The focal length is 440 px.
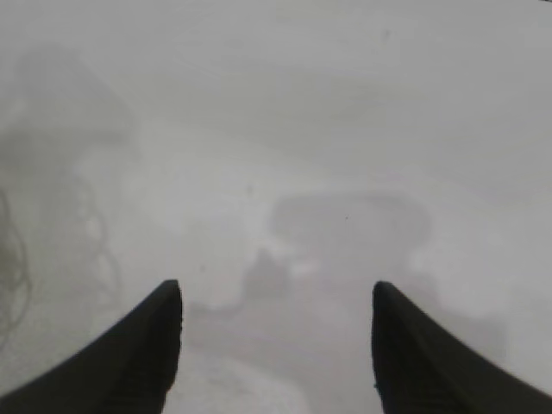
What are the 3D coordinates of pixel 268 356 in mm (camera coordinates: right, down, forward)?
(-6, 89, 249)

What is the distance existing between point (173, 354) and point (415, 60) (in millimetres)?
245

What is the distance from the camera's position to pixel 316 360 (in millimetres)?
244

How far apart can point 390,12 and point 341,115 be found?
0.253 ft

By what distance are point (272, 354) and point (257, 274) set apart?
48 millimetres

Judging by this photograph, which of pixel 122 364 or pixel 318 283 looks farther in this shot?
pixel 318 283

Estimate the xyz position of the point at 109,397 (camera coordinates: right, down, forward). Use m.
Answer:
(-0.028, 0.033, 0.073)

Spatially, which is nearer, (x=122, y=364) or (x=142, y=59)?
(x=122, y=364)

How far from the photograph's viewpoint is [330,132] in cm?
28.7

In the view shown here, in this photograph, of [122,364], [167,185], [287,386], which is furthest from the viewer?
[167,185]

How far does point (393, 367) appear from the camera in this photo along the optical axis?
4.07 inches

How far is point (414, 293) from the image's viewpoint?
0.862 ft

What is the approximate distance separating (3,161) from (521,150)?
34.7cm

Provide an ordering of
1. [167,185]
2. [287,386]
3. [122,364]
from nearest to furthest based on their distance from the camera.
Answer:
[122,364] < [287,386] < [167,185]

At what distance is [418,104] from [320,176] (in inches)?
3.01

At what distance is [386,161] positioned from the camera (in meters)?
0.278

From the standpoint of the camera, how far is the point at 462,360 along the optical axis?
82 mm

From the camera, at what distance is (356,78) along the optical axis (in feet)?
0.954

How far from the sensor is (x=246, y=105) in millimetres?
299

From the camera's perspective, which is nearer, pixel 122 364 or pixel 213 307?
pixel 122 364

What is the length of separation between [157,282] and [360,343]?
130 millimetres

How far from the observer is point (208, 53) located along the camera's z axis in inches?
12.24

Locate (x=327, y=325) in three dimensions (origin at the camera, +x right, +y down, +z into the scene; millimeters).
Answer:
(27, 72, 250)
